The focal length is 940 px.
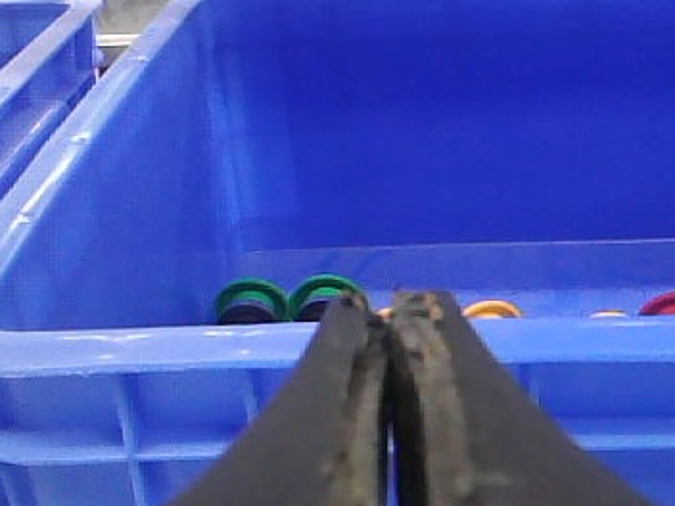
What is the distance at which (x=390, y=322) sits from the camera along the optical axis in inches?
4.36

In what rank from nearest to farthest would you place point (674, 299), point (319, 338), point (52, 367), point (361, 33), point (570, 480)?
point (570, 480) < point (319, 338) < point (52, 367) < point (674, 299) < point (361, 33)

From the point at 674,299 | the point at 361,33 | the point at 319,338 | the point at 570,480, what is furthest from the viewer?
the point at 361,33

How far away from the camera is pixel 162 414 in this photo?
0.228 meters

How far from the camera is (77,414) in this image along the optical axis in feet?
0.755

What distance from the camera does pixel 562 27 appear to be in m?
0.480

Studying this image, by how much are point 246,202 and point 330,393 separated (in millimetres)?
454

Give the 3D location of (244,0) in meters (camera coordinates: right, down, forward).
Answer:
(-0.049, -0.132, 0.484)

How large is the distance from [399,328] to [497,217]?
1.457 ft

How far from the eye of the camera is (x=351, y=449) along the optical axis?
0.268 feet

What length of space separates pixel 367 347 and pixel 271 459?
0.027 m

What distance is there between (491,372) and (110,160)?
0.267m

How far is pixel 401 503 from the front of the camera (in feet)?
0.360

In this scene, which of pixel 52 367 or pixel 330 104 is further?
pixel 330 104

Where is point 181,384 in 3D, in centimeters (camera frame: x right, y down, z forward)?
(-3.6, 3.0, 22.3)

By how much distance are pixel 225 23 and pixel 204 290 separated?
0.140m

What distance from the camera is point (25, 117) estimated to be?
0.386 meters

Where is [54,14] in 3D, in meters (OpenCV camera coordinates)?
(-0.149, -0.126, 0.496)

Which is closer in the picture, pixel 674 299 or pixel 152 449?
pixel 152 449

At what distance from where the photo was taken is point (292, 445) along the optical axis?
3.25 inches

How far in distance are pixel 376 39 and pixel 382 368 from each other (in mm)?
404

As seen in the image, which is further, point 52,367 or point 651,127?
point 651,127

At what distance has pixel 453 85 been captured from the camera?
0.500 m
